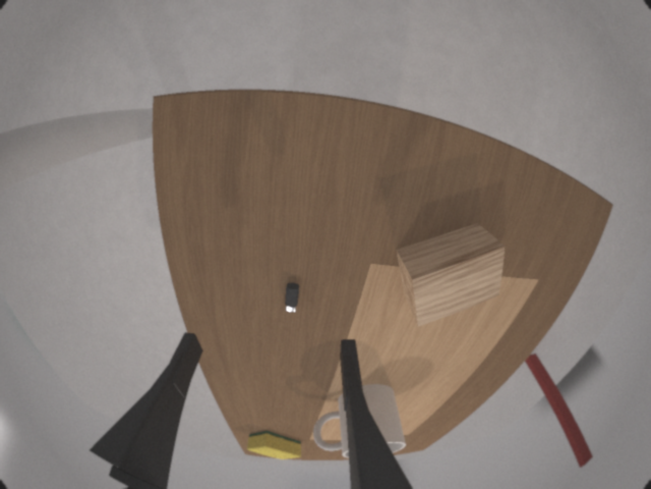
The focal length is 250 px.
Relative to the camera, is the plug seen at (291, 296) nearer than the sponge seen at (274, 445)? Return a boolean.
true
From the camera, how far is the mug seen at (380, 413) in centimetres?
23.9 cm
The spot at (361, 172) is less than 30 cm from camera, true? Return a boolean.
true
Given the spot at (86, 198) and the block seen at (451, 272), return the one farther from the camera.
the spot at (86, 198)
Is the spot at (559, 311) farther from the camera than the spot at (161, 238), or is it the other way around?
the spot at (161, 238)
How far does the spot at (200, 127) lie from the point of view of this shot in centimetres?
13.5 cm
The spot at (394, 220) — depth in centimetres?
17.2 cm
What's the spatial distance between the block seen at (451, 272) and the plug seen at (291, 296) in centimetres?
11.9 cm
